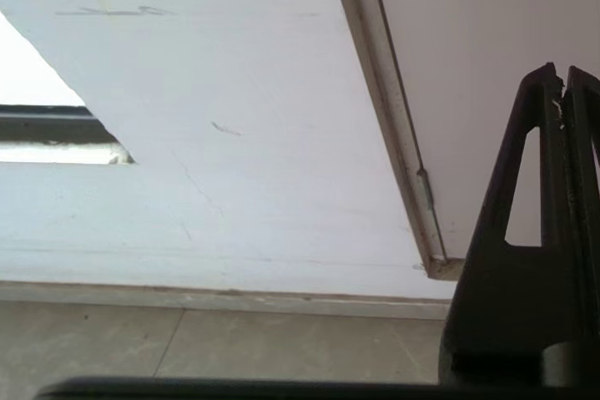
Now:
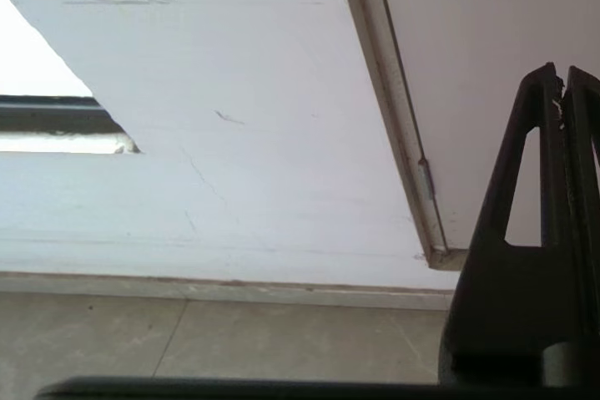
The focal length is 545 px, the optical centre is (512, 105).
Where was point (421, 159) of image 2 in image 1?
[420, 170]
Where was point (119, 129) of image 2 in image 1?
[113, 140]
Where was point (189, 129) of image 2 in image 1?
[185, 139]
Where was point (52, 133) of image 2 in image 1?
[46, 143]
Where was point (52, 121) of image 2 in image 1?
[46, 131]
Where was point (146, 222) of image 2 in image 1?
[141, 232]
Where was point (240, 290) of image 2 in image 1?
[237, 299]
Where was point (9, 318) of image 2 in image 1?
[3, 328]
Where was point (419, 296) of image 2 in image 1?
[418, 305]
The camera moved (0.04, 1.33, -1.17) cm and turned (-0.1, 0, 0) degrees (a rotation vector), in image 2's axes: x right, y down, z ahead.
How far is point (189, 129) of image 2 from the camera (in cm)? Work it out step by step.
Same point in image 1: (185, 139)
Lens distortion: small
Without the rotation = (185, 139) rotated by (0.1, 0, 0) degrees = (185, 138)
Disparity in y = 138 - 129 = 9 px, too small to triangulate
Depth by eye ~ 79.4 cm
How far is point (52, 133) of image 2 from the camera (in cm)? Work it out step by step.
Same point in image 1: (46, 143)
Lens distortion: small
Without the rotation = (46, 143) rotated by (0.1, 0, 0) degrees = (46, 142)
Disparity in y = 142 - 133 = 9 px, too small to triangulate
Depth by eye ~ 86.6 cm
